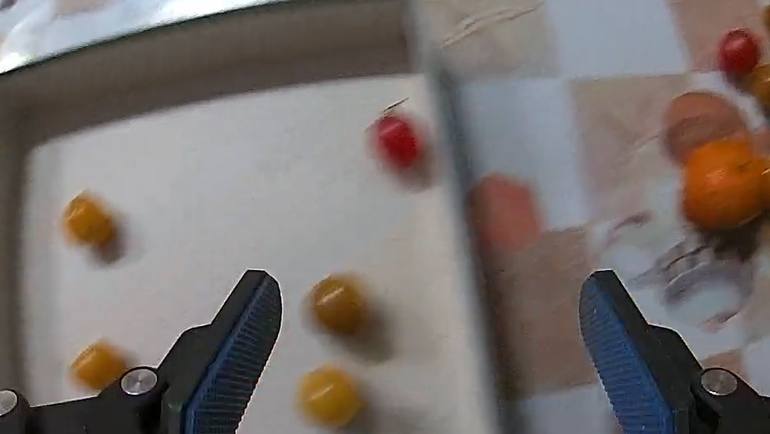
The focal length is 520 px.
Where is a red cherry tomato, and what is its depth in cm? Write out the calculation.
Location: (398, 146)
Edge pixels: (380, 117), (413, 166)
Size in pixels = sqrt((413 - 380)**2 + (166 - 117)**2) = 59 px
True size ~ 2.2 cm
Distance = focal length * true size / size in pixels = 520 * 2.2 / 59 = 19.4 cm
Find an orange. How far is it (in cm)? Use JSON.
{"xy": [723, 172], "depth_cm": 17.6}
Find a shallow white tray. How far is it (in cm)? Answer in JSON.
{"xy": [222, 135], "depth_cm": 20.3}
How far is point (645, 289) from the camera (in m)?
0.188
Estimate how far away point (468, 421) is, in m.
0.167
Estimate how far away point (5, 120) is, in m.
0.188
